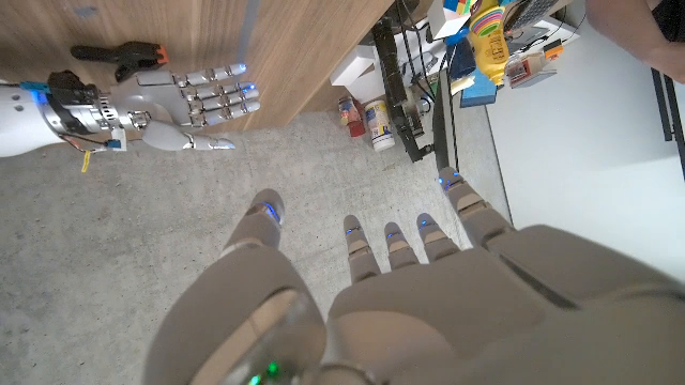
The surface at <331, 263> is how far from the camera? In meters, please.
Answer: about 1.042 m
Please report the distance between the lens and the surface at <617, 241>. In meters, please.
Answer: about 1.545 m
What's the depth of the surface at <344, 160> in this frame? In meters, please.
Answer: about 1.146 m
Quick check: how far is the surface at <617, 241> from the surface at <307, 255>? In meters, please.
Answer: about 2.008 m
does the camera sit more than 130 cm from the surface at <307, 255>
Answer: no
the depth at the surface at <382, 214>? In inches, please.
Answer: about 48.7 in
